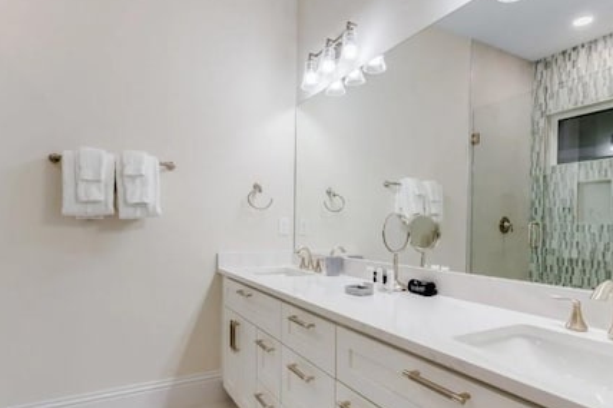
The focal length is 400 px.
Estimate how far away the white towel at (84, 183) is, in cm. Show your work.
Edges: (87, 147), (87, 219)
Actual span ≈ 36.3 cm
Apparent span = 219 - 147 = 72 px
Distance = focal length × actual span / apparent span = 400 × 36.3 / 72 = 201.7 cm
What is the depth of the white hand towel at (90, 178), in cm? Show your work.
Edges: (91, 148), (90, 203)
Actual span ≈ 27.8 cm
Apparent span = √((91 - 90)² + (203 - 148)²) = 55 px
Distance = focal length × actual span / apparent span = 400 × 27.8 / 55 = 202.2 cm
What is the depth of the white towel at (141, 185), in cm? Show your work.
Edges: (138, 150), (138, 219)
Actual span ≈ 36.6 cm
Apparent span = 219 - 150 = 69 px
Distance = focal length × actual span / apparent span = 400 × 36.6 / 69 = 212.2 cm
